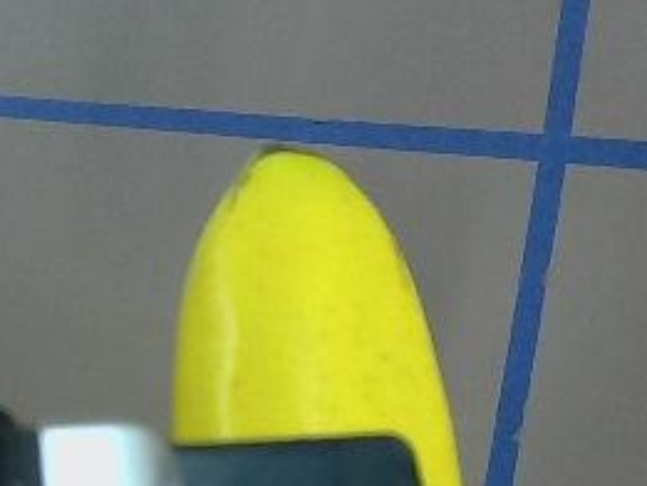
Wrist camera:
How far is the point at (489,254) from where the picture was taken?
1: 426 mm
2: 1556 mm
3: 814 mm
Answer: 1: 426 mm
In this picture, how far from the camera is the point at (83,214)?
1: 944 mm
2: 503 mm
3: 268 mm
Answer: 2: 503 mm
The point at (437,1) and the point at (145,440): which one is nearer to the camera?
1: the point at (145,440)
2: the point at (437,1)
Answer: 1: the point at (145,440)
Based on this photo, what's the distance between the point at (167,333) and the point at (437,1)?
1: 262 mm
2: 114 mm
3: 173 mm
Answer: 3: 173 mm
What's the depth to the point at (70,373)?
1: 196 mm
2: 495 mm
3: 311 mm
Answer: 2: 495 mm
what depth is the point at (122,378) at
1: 761 mm
2: 484 mm
3: 308 mm
Answer: 2: 484 mm
Guess how far the point at (167,333) is from the lens.
1: 217 mm
2: 146 mm
3: 477 mm
4: 322 mm
Answer: 3: 477 mm
